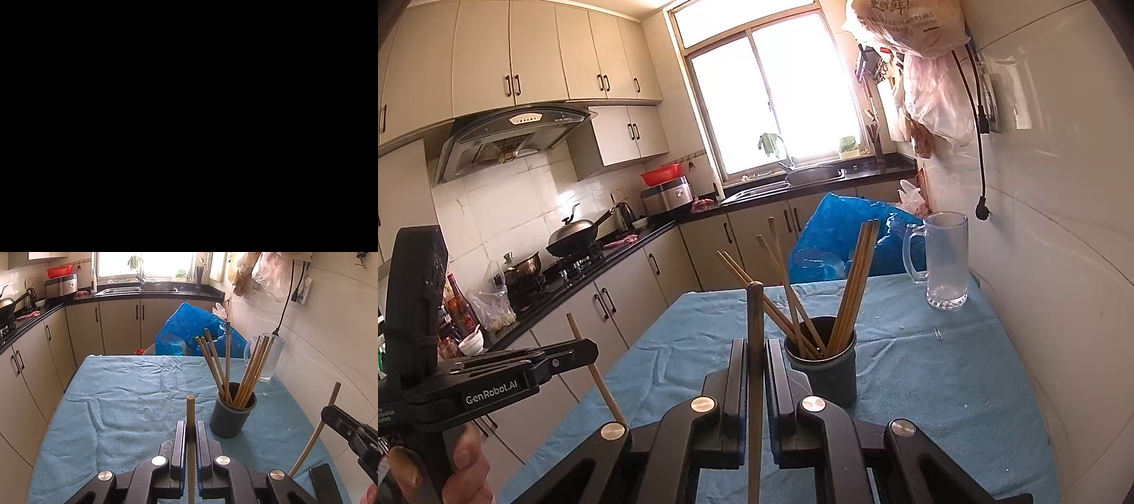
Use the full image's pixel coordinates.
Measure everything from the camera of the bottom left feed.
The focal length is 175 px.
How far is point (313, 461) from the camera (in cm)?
31.5
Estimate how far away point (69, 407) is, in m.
0.365
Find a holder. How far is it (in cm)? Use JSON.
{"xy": [233, 415], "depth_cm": 31.9}
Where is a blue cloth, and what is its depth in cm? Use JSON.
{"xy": [136, 407], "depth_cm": 40.7}
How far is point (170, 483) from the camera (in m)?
0.069
